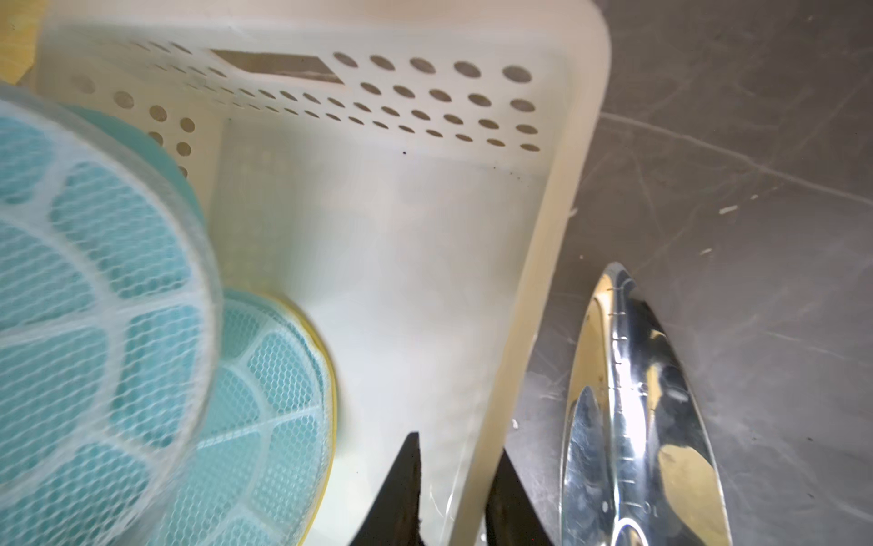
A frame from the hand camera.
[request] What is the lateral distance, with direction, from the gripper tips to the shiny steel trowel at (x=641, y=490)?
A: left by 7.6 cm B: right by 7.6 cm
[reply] B
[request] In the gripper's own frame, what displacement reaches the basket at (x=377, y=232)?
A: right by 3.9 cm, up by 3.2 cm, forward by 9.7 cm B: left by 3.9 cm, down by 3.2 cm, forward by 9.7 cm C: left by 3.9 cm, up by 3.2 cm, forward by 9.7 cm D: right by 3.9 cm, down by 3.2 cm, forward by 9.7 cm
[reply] C
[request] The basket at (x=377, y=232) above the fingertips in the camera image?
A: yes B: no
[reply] A
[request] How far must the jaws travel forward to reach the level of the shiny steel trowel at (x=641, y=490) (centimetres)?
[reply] 1.1 cm
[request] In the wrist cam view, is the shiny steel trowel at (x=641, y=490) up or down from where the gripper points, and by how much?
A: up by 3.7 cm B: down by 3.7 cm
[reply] B
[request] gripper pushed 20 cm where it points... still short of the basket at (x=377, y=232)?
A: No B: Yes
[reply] A
